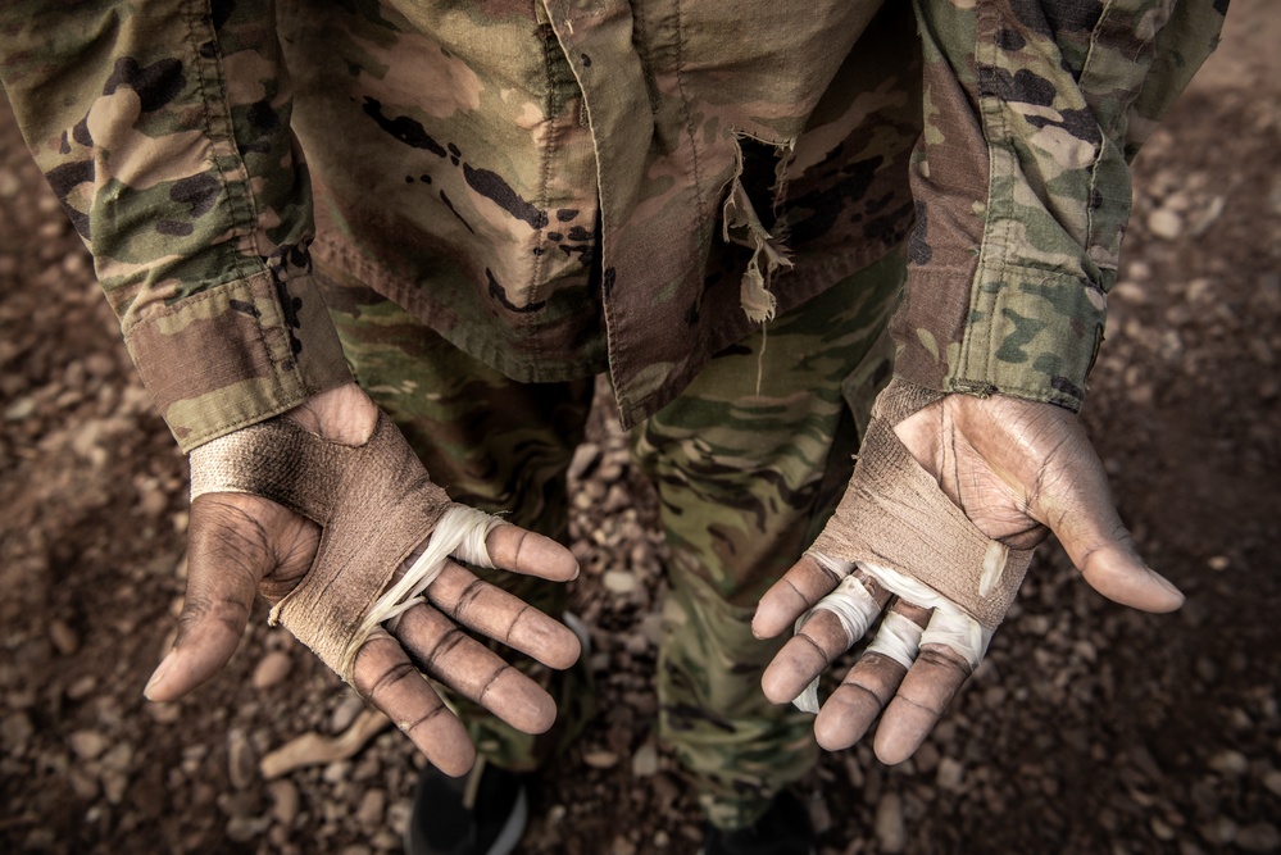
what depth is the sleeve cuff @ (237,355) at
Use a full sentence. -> The depth of the sleeve cuff @ (237,355) is 64.0 cm.
